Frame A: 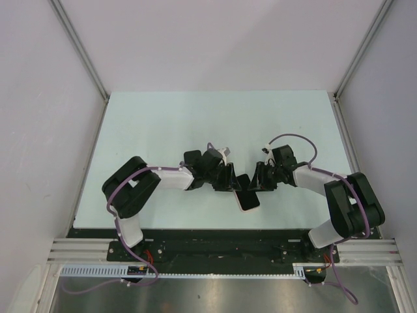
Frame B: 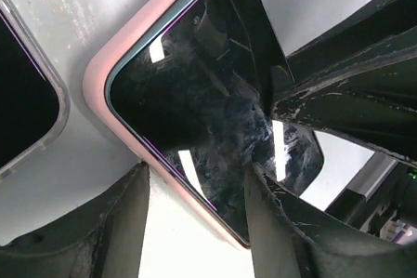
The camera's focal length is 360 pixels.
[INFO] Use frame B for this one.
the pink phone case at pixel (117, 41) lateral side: left
